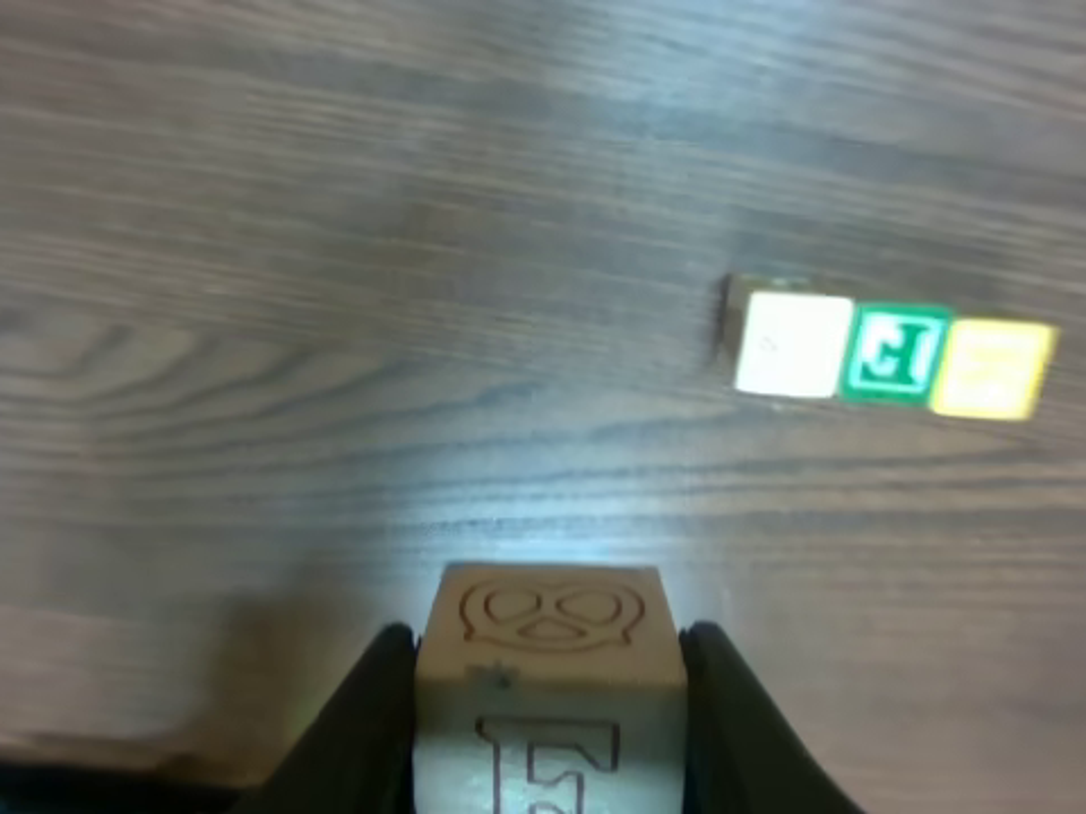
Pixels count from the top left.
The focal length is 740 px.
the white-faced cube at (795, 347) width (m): 0.031
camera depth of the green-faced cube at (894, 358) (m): 0.216
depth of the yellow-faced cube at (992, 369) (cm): 21.8
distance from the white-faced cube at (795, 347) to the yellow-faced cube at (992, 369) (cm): 6.0
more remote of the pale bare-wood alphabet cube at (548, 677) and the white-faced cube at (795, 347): white-faced cube
